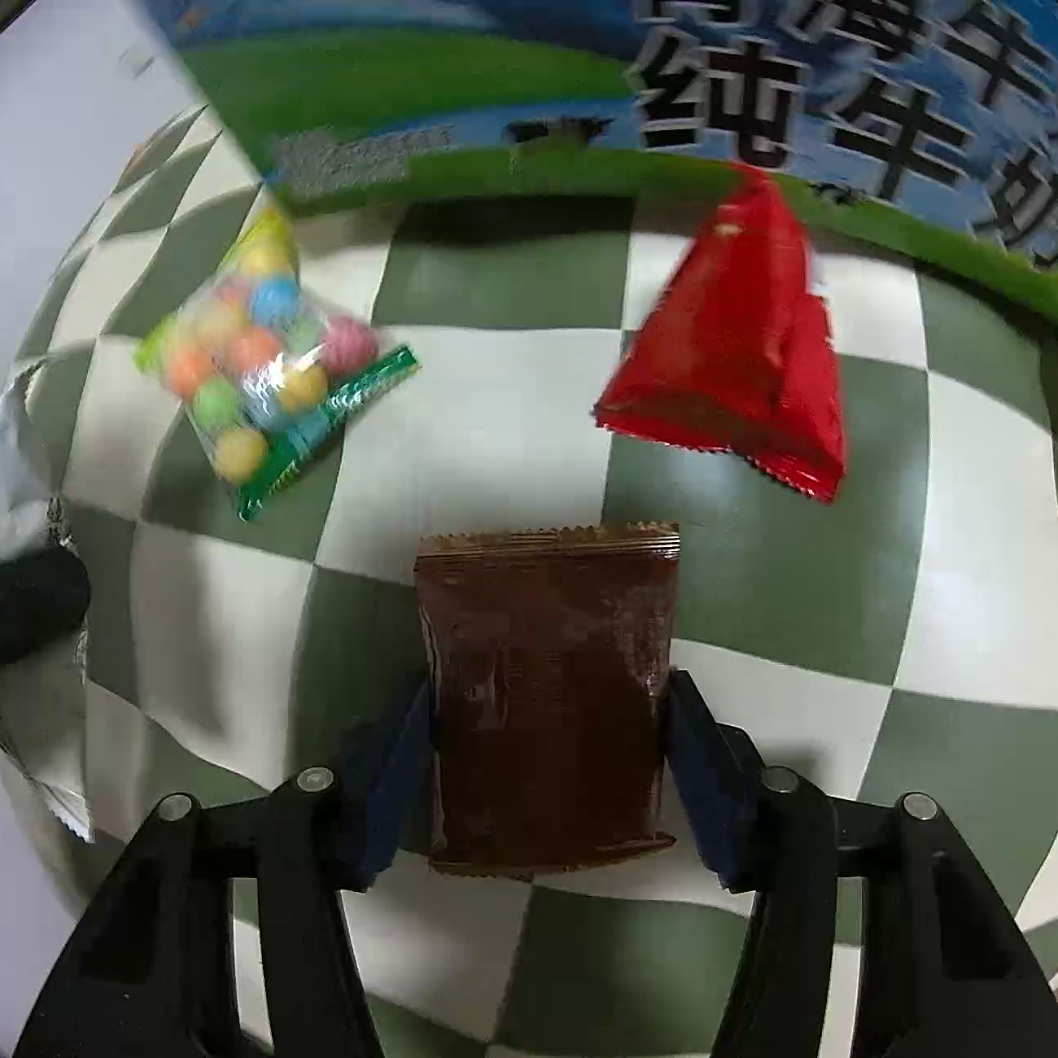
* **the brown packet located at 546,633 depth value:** 10.5 cm
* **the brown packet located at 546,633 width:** 4.9 cm
